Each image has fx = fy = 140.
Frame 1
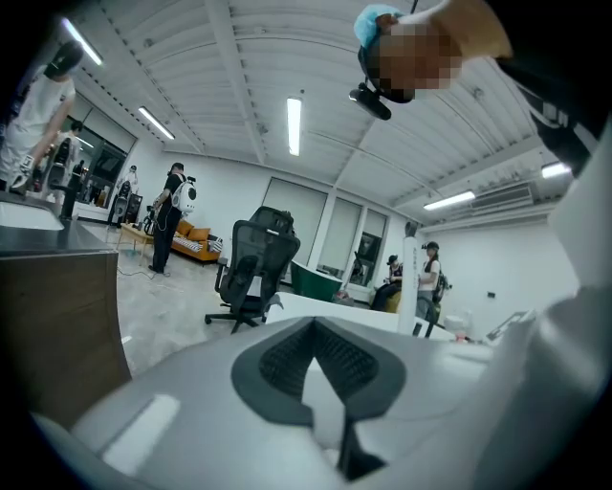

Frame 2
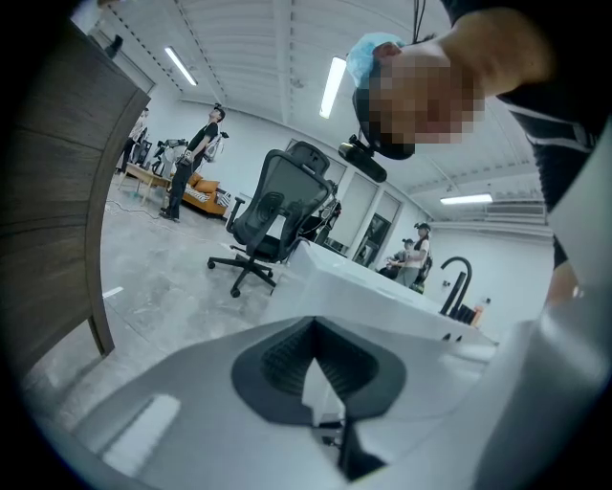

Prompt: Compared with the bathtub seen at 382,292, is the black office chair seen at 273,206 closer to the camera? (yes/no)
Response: no

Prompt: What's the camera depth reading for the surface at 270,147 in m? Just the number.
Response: 2.95

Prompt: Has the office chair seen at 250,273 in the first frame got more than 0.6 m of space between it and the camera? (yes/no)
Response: yes

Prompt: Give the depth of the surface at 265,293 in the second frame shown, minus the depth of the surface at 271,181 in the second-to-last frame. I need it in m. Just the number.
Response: -2.34

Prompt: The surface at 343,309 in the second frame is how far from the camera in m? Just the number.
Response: 0.30

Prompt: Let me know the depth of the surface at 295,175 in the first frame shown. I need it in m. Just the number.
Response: 3.49

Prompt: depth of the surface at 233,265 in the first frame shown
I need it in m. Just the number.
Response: 0.99

